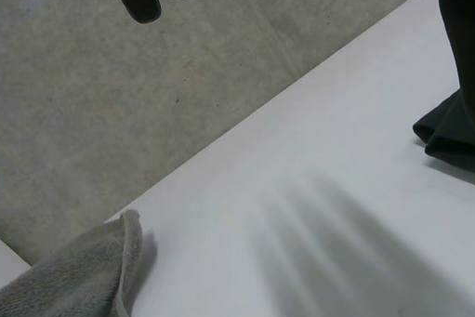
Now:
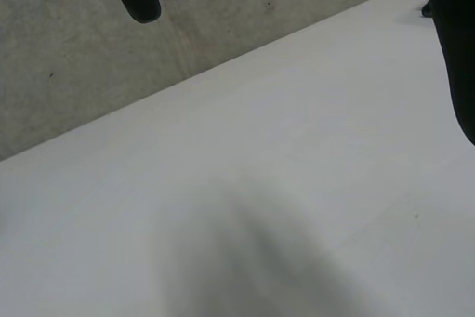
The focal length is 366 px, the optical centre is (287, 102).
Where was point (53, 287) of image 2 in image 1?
[244, 291]
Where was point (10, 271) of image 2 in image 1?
[197, 280]
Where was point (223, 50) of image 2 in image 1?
[326, 44]
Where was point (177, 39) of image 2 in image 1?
[280, 42]
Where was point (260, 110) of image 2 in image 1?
[394, 87]
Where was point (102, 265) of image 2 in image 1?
[286, 264]
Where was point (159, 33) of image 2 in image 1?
[263, 40]
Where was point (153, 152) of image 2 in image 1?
[293, 151]
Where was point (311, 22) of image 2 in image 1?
out of view
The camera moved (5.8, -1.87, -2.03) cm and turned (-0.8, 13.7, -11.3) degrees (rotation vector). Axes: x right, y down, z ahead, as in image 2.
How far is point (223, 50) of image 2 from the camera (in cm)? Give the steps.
Match in image 1: (326, 44)
Lens distortion: small
With the camera's turn undone = (326, 44) rotated by (0.8, -13.7, 11.3) degrees = (250, 39)
Shift in x = 250 − 223 = 27 px
Pixels from centre = 250 − 287 = -37 px
Depth = (focal length × move right − pixels from centre × move ahead) ÷ shift = (366 × 5.8 − (-37) × (-2.03)) ÷ 27 = (2122.8 − 75.11) ÷ 27 = 2047.69 ÷ 27 = 75.8 cm
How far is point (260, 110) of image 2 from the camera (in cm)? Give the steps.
Match in image 1: (394, 87)
Lens distortion: small
With the camera's turn undone = (394, 87) rotated by (0.8, -13.7, 11.3) degrees = (305, 95)
Shift in x = 305 − 260 = 45 px
Pixels from centre = 305 − 287 = 18 px
Depth = (focal length × move right − pixels from centre × move ahead) ÷ shift = (366 × 5.8 − 18 × (-2.03)) ÷ 45 = (2122.8 − (-36.54)) ÷ 45 = 2159.34 ÷ 45 = 48.0 cm
